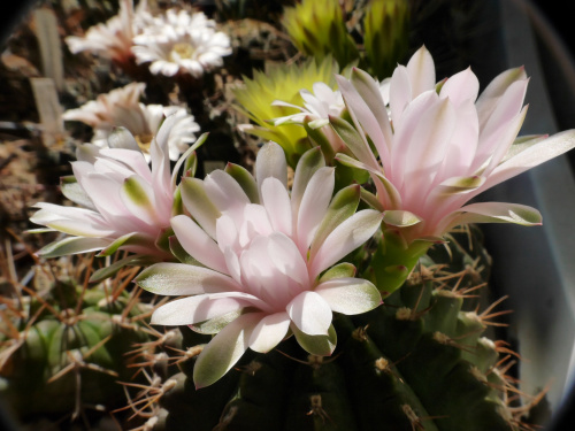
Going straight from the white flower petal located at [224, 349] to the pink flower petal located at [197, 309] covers 1.0 cm.
